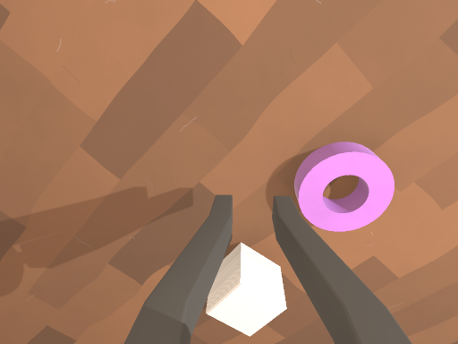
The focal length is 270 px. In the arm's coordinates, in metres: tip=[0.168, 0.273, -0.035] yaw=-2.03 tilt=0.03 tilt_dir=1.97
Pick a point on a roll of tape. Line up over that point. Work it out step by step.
Roll of tape: pixel (352, 204)
Spot straight below the gripper: (250, 166)
Offset right in the picture ≈ 0.078 m
Offset up in the picture ≈ -0.024 m
Picture right, in the arm's axes = (cos(yaw), sin(yaw)) = (cos(-2.03), sin(-2.03)) = (-0.443, -0.896)
Picture up, in the arm's axes = (-sin(yaw), cos(yaw)) = (0.896, -0.443)
Move = offset right * picture right + offset up * picture up = 0.078 * (-0.443, -0.896) + (-0.024) * (0.896, -0.443) = (-0.056, -0.059) m
Target = tip + move = (0.168, 0.273) + (-0.056, -0.059) = (0.112, 0.214) m
Distance to move = sqrt((-0.056)^2 + (-0.059)^2) = 0.081 m
Lined up to begin with (within 0.02 m)? 0.081 >= 0.02, so no
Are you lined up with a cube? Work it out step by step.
Cube: pixel (246, 291)
Spot straight below the gripper: (250, 166)
Offset right in the picture ≈ 0.000 m
Offset up in the picture ≈ -0.083 m
Picture right, in the arm's axes = (cos(yaw), sin(yaw)) = (cos(-2.03), sin(-2.03)) = (-0.443, -0.896)
Picture up, in the arm's axes = (-sin(yaw), cos(yaw)) = (0.896, -0.443)
Move = offset right * picture right + offset up * picture up = 0.000 * (-0.443, -0.896) + (-0.083) * (0.896, -0.443) = (-0.074, 0.037) m
Target = tip + move = (0.168, 0.273) + (-0.074, 0.037) = (0.094, 0.310) m
Distance to move = sqrt((-0.074)^2 + 0.037^2) = 0.083 m
Lined up (within 0.02 m)? 0.083 >= 0.02, so no
